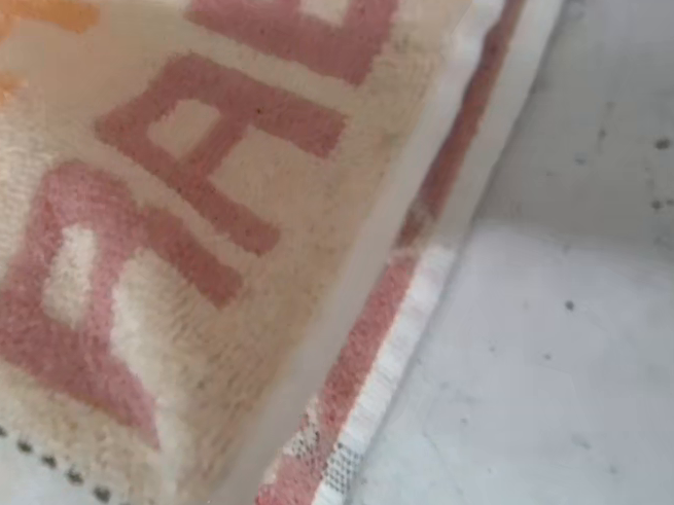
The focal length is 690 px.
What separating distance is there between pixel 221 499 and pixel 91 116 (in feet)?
0.245

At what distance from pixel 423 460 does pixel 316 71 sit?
8.3 cm

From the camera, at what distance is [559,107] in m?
0.139

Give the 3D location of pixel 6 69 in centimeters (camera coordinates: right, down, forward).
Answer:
(-7.1, -3.7, 13.7)

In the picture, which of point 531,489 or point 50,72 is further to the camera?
point 531,489

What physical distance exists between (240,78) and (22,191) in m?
0.048

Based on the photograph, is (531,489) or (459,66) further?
(531,489)

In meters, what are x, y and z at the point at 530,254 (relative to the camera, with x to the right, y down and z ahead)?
(0.036, 0.000, 0.147)

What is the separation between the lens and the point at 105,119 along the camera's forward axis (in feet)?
0.433

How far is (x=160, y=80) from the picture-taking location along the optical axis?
13.7cm

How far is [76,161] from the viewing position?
0.414 feet

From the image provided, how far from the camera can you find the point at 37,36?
0.141 m

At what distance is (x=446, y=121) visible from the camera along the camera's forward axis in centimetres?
13.6

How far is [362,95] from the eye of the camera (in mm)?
136

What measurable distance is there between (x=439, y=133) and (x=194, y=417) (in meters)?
0.068

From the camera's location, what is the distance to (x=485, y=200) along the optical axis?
0.146 metres

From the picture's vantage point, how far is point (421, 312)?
0.510 ft

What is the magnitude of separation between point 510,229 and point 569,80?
0.093 ft

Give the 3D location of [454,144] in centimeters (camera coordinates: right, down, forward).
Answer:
(2.2, -2.0, 14.5)

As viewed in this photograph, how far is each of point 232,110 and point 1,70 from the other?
0.172ft
